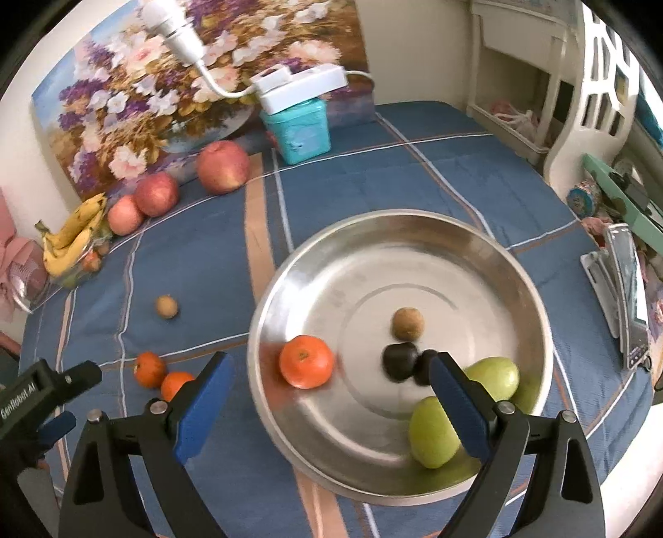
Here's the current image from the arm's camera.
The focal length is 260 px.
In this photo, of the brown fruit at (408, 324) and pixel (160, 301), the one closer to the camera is the brown fruit at (408, 324).
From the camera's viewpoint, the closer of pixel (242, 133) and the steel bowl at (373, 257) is the steel bowl at (373, 257).
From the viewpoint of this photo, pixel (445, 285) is 22.0 cm away.
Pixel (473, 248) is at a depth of 21.0 cm.
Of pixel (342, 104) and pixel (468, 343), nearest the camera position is pixel (468, 343).
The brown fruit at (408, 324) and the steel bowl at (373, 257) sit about 8.0 cm from each other.
